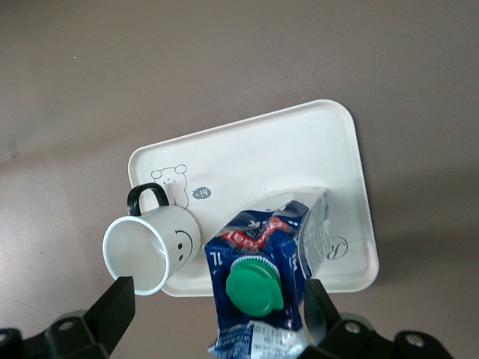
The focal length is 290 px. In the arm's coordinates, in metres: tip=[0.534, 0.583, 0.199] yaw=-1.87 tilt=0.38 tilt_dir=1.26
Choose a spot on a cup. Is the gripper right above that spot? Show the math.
Cup: pixel (148, 244)
Going straight down, the gripper lands at: (226, 281)
Offset right in the picture ≈ -0.204 m
Offset up in the picture ≈ -0.060 m (as if seen from straight overhead; perspective puts the point's pixel above the landing spot)
Picture right, in the arm's axes = (cos(yaw), sin(yaw)) = (cos(-1.87), sin(-1.87)) = (-0.295, -0.956)
Picture up, in the arm's axes = (-sin(yaw), cos(yaw)) = (0.956, -0.295)
Move = offset right × picture right + offset up × picture up = -0.204 × (-0.295, -0.956) + (-0.060) × (0.956, -0.295) = (0.003, 0.213) m
Goal = tip + move = (0.534, 0.583) + (0.003, 0.213) = (0.537, 0.796) m
Distance to move = √(0.003² + 0.213²) = 0.213 m
Lined up (within 0.02 m)? 0.213 ≥ 0.02, so no
